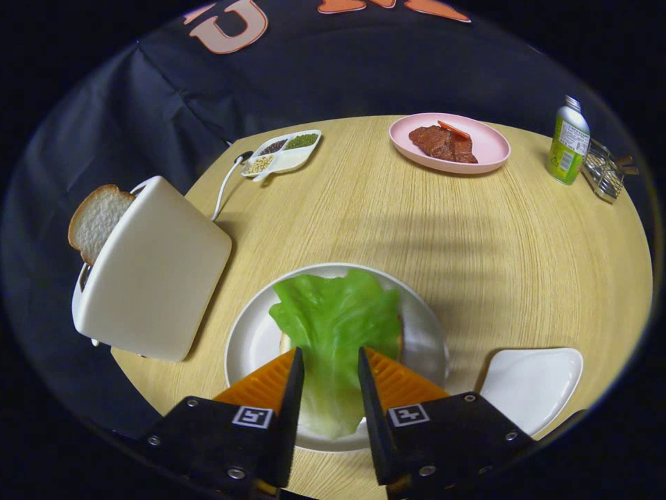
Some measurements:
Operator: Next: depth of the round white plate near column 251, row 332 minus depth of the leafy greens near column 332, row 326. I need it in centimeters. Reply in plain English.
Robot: The range offset of the round white plate near column 251, row 332 beyond the leafy greens near column 332, row 326 is 6.0 centimeters.
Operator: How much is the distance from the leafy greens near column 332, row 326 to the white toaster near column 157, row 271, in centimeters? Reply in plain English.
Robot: From the leafy greens near column 332, row 326 to the white toaster near column 157, row 271 it is 19.5 centimeters.
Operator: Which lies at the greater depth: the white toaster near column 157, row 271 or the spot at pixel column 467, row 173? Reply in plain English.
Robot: When the white toaster near column 157, row 271 and the spot at pixel column 467, row 173 are compared by camera distance, the farther is the spot at pixel column 467, row 173.
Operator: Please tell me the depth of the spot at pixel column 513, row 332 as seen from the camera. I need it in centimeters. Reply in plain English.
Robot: The depth at the spot at pixel column 513, row 332 is 15.1 centimeters.
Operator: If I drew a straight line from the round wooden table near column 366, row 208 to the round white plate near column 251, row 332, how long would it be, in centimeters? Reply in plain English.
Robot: Straight-line distance, the round wooden table near column 366, row 208 to the round white plate near column 251, row 332: 22.0 centimeters.
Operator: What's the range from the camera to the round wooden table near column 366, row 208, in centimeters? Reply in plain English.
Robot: Along the camera's viewing axis, the round wooden table near column 366, row 208 is 29.1 centimeters out.
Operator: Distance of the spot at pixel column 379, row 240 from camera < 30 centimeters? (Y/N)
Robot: Y.
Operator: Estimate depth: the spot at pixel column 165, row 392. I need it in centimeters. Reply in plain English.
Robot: From the viewpoint of this photo, the spot at pixel column 165, row 392 is 20.6 centimeters away.
